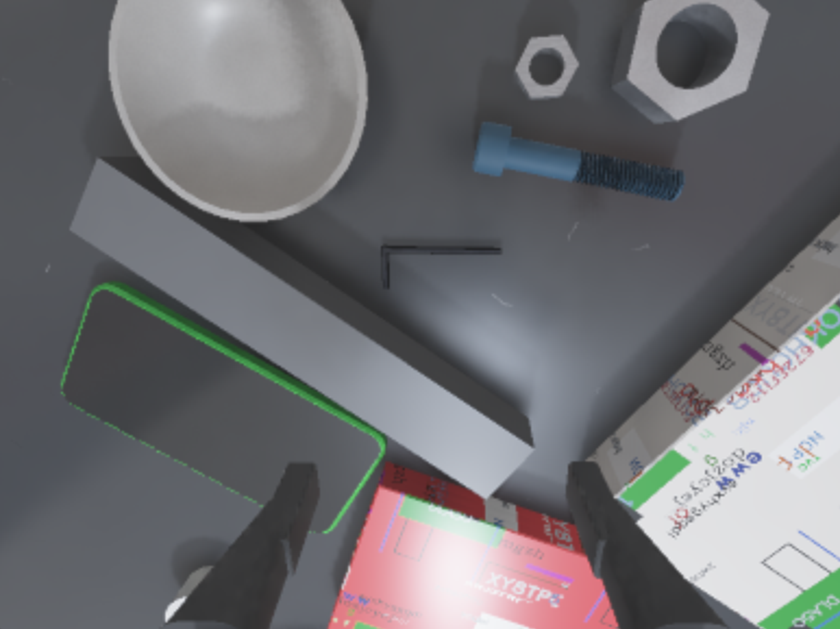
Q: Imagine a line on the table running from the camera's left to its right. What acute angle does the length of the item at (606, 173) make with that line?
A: About 10 degrees.
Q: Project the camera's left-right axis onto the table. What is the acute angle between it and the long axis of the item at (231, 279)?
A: About 34 degrees.
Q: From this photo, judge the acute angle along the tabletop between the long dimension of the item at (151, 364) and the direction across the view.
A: About 30 degrees.
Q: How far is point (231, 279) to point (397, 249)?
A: About 6.9 centimeters.
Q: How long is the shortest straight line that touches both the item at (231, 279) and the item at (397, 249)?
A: About 1.3 centimeters.
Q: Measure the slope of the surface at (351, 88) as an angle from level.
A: About 55 degrees.
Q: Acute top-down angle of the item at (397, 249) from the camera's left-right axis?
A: About 1 degree.
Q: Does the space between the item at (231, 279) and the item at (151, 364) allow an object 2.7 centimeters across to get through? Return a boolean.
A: False
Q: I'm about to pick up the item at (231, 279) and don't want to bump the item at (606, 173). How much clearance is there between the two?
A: About 7.8 centimeters.
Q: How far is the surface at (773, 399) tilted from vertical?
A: About 90 degrees.
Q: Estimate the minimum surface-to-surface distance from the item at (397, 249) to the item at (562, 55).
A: About 5.8 centimeters.
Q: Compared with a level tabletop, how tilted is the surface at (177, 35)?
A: About 48 degrees.
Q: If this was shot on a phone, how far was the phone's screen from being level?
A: About 22 degrees.
